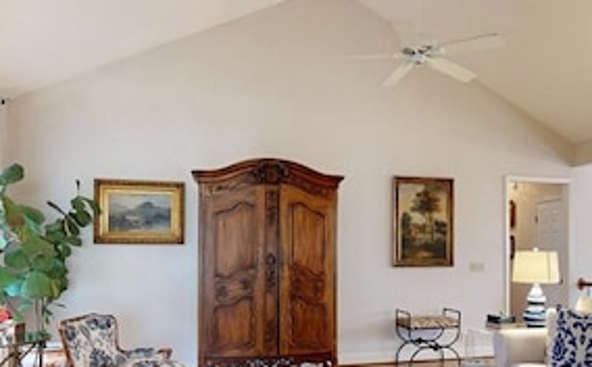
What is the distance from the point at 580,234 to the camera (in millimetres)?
6506

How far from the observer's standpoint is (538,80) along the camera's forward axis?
5772mm

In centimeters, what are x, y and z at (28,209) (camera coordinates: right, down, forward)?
(-207, 24, 470)

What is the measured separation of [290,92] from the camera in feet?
19.5

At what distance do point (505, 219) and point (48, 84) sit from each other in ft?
15.8

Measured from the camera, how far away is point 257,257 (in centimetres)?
493

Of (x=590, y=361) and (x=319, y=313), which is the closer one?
(x=590, y=361)

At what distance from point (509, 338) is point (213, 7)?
12.5ft

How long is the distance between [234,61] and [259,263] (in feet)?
7.05

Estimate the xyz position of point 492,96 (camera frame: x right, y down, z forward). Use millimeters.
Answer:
(2293, -974, 6408)

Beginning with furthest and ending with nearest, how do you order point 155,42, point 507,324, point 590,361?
point 155,42 → point 507,324 → point 590,361

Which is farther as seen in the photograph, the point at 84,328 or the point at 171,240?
the point at 171,240

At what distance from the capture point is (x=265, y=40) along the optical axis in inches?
235

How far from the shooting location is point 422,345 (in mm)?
5775

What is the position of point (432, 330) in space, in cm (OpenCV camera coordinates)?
(150, 160, 581)

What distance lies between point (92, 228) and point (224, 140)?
1.49 m

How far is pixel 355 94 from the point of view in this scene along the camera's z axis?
6072mm

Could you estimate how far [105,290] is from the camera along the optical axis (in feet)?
17.9

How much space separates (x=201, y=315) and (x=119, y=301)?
103cm

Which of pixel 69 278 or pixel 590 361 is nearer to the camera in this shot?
pixel 590 361

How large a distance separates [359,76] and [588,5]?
234 centimetres

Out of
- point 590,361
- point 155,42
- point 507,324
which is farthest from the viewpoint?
point 155,42

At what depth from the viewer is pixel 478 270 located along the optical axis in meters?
6.12
